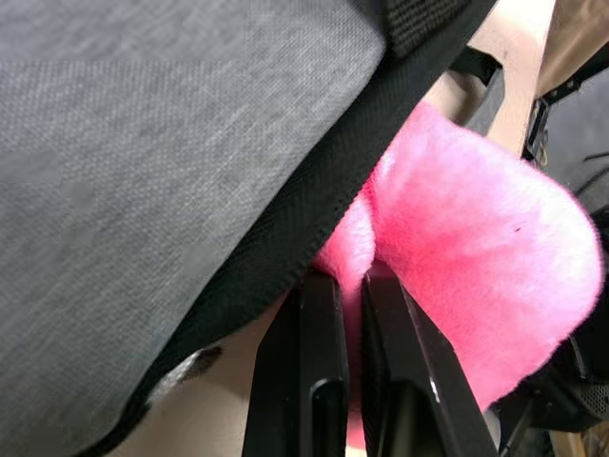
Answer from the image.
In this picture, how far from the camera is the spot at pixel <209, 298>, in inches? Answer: Somewhere near 2.7 inches.
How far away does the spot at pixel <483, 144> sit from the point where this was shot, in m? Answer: Roughly 0.092 meters from the viewpoint.
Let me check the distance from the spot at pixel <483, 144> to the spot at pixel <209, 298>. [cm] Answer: roughly 7.4 centimeters
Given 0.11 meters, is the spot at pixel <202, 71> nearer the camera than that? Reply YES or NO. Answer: YES
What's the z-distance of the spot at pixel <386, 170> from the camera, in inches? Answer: About 3.6 inches from the camera.
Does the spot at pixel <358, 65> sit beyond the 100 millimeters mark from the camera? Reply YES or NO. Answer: NO
